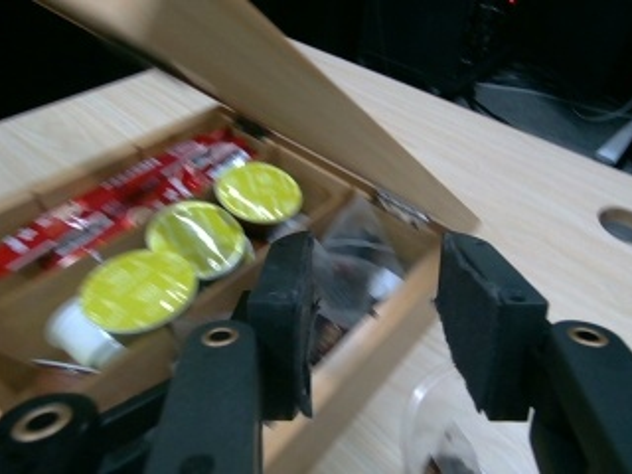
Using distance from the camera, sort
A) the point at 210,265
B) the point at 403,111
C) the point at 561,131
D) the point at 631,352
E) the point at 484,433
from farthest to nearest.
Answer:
the point at 561,131, the point at 403,111, the point at 210,265, the point at 484,433, the point at 631,352

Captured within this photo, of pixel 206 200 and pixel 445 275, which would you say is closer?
pixel 445 275

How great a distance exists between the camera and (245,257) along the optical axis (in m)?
0.253

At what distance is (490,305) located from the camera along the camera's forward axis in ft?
0.235

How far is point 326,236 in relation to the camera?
26.1cm

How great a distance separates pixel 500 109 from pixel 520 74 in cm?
35.8

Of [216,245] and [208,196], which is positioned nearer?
[216,245]

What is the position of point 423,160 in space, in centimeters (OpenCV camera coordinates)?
(10.9, -7.7, 42.8)

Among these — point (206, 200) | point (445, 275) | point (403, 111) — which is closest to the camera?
point (445, 275)

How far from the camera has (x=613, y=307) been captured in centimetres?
30.3

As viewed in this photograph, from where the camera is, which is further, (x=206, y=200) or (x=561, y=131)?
(x=561, y=131)

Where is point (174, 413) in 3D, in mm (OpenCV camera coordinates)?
(-17, 22, 54)

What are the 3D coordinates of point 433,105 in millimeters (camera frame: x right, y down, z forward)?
(142, -158, 510)

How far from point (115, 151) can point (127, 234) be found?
88mm

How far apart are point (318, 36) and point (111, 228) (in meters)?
1.606

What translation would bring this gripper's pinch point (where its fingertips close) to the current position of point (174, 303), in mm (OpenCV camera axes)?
(-81, 25, 93)

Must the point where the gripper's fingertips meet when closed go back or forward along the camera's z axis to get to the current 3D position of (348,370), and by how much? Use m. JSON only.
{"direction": "forward", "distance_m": 0.075}

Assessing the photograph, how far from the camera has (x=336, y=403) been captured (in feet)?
0.649

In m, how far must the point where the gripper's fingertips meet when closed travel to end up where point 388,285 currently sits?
0.130

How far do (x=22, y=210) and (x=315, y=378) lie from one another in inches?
8.20

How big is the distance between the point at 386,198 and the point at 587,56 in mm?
1684

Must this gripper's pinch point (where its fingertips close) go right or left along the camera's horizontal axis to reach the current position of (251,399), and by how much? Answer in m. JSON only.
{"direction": "left", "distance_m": 0.023}

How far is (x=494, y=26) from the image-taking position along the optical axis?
5.970ft

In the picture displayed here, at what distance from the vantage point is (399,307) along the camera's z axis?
211 millimetres

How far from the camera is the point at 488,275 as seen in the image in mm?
78

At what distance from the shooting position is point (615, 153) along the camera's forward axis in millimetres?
1495

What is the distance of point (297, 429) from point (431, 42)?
5.612ft
